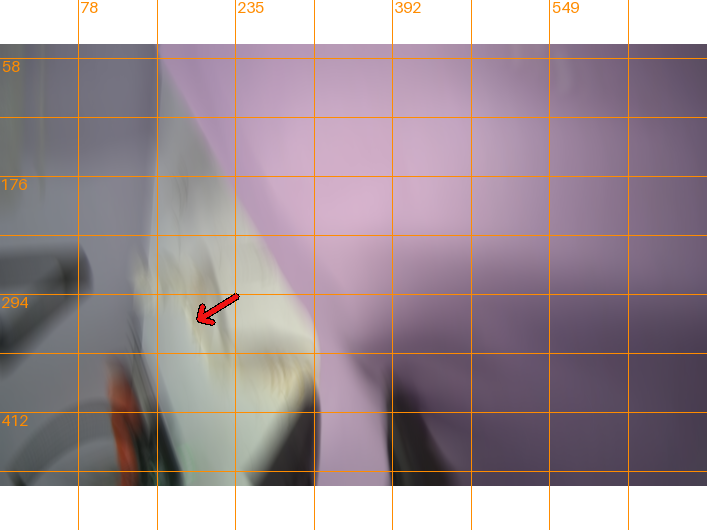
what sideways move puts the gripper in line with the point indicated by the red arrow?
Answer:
left by 128 mm
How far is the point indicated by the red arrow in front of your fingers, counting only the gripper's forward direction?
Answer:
about 110 mm
